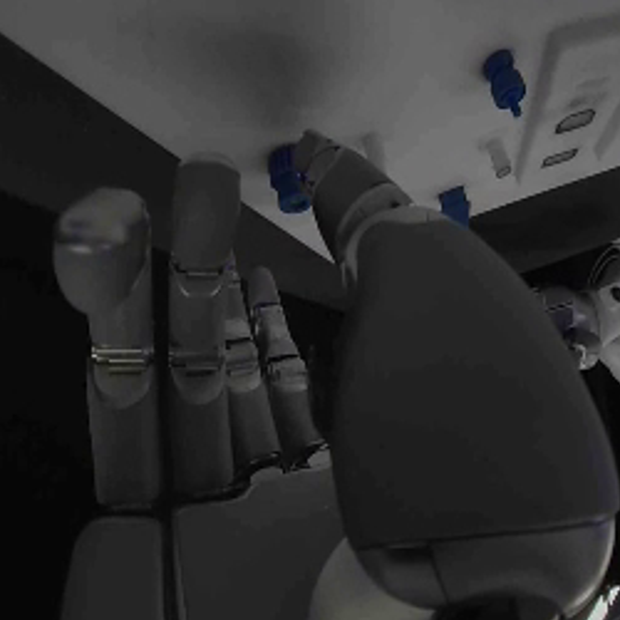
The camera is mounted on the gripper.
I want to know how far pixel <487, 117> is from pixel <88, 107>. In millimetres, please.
179 mm
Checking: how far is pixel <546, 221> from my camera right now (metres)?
0.318 m
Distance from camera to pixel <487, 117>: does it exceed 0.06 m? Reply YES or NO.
YES
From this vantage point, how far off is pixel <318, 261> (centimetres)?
31.7 cm
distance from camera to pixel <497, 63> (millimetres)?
102 mm
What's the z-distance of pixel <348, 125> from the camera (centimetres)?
13.5 cm
